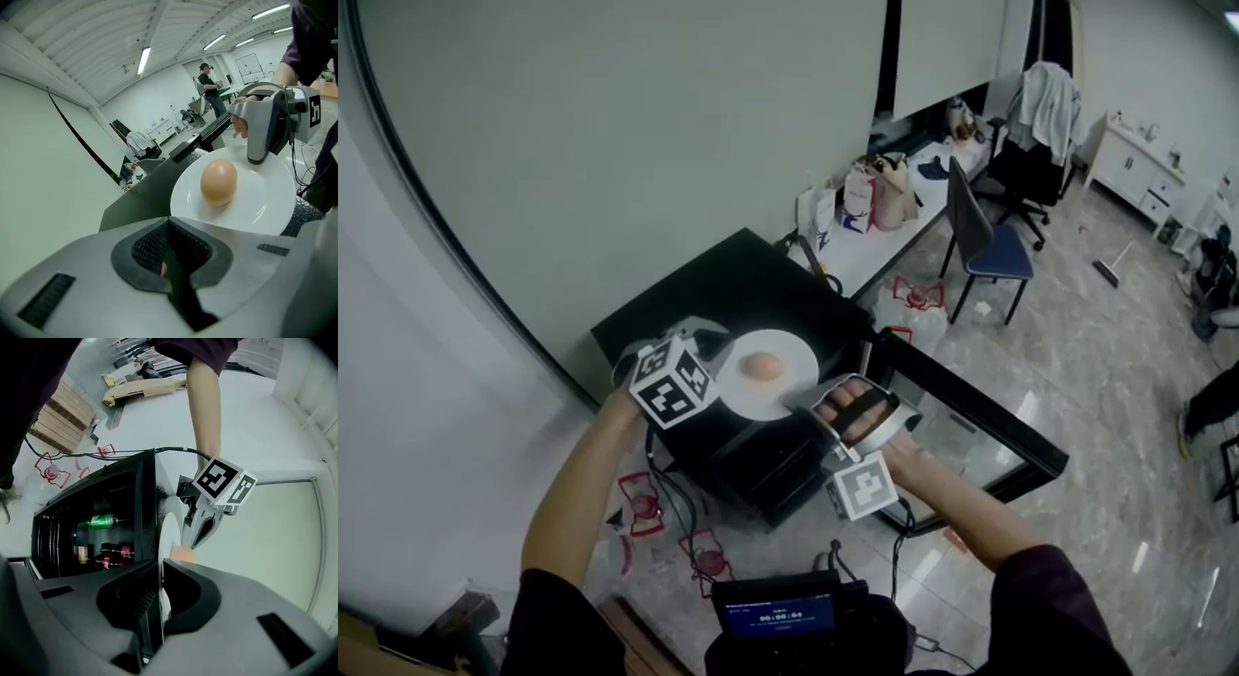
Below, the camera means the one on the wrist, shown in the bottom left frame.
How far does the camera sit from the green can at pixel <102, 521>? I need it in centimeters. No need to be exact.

It's roughly 36 centimeters from the lens.

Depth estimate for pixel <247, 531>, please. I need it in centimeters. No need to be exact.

It's 67 centimeters away.

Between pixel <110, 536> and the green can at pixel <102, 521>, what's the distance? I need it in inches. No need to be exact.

Somewhere around 6 inches.

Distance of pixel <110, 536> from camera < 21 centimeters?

No

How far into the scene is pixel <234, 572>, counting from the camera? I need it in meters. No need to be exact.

It's roughly 0.65 meters from the lens.

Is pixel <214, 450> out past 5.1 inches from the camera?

Yes

